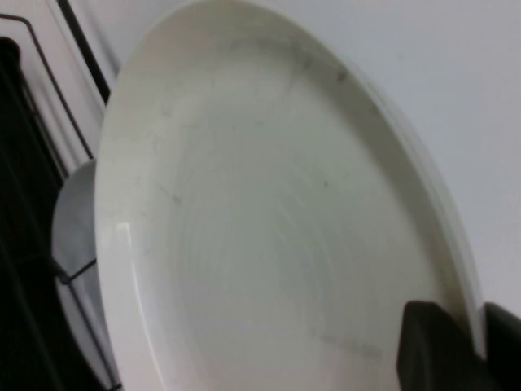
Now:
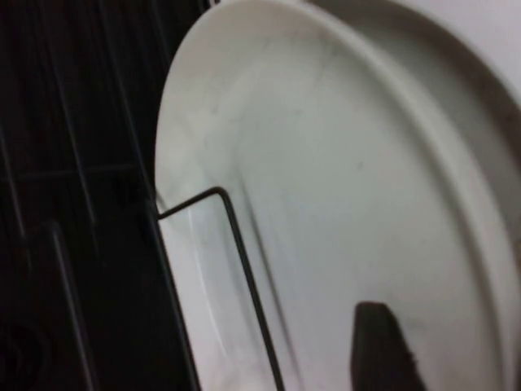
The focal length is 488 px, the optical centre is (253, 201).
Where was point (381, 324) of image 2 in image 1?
on the gripper
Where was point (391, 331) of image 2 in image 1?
on the gripper
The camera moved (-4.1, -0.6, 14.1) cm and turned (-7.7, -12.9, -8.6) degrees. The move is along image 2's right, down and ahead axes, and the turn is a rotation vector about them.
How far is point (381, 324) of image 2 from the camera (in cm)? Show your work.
Match in image 1: it moves with the camera, so can't triangulate
Depth by eye ≈ 10.1 cm
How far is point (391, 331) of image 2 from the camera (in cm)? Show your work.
Match in image 1: it moves with the camera, so can't triangulate
Depth by eye ≈ 9.9 cm
